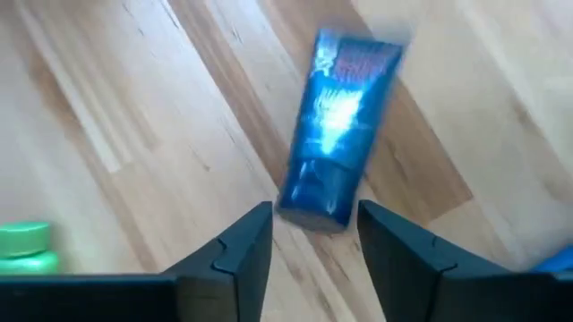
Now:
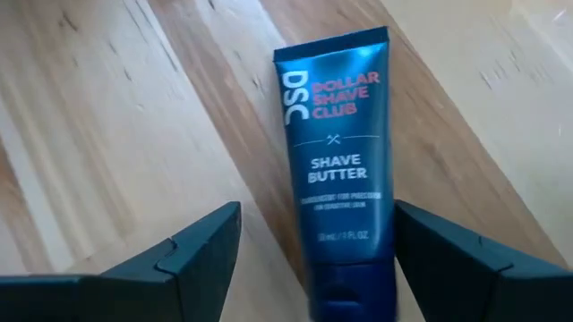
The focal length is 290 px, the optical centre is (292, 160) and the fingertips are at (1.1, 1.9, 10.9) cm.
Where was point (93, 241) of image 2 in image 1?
[131, 152]
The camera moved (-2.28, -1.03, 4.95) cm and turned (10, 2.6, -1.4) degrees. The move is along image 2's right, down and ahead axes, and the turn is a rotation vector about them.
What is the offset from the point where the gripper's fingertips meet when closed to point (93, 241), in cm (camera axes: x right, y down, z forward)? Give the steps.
Same point in image 1: (131, 152)
Lens distortion: small
Without the rotation = (131, 152) rotated by (-10, -2.6, 1.4) degrees = (111, 199)
Parallax in y = 199 - 241 = -42 px
Pixels from centre = 199 - 160 = 39 px
Depth = (focal length × move down - pixels from centre × move ahead) / parallax = (290 × (-1.03) - 39 × 4.95) / (-42) = (-298.7 - 193.05) / (-42) = -491.75 / (-42) = 11.7 cm
Right of the camera ≈ -8.2 cm
Down from the camera ≈ 3.3 cm
Offset = (right, down, depth) - fingertips = (-8.2, 3.3, 11.7) - (1.1, 1.9, 10.9) = (-9.3, 1.4, 0.8) cm
Is that point where the fingertips would close? no
